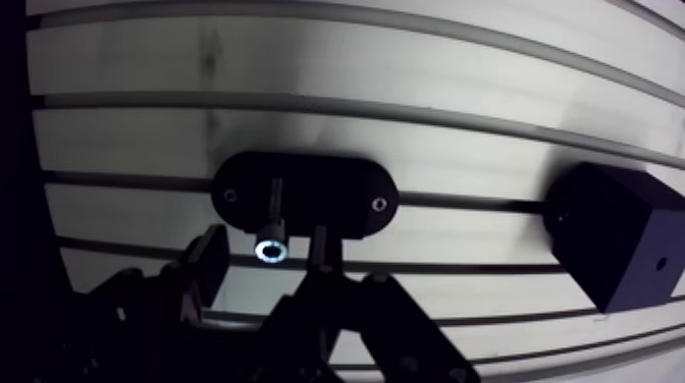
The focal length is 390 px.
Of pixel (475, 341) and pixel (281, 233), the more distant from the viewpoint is pixel (475, 341).
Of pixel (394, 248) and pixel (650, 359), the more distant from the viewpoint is pixel (650, 359).
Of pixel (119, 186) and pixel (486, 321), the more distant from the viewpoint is pixel (486, 321).
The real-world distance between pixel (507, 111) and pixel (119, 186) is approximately 23.6 centimetres.
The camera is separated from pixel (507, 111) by 20.8 centimetres.
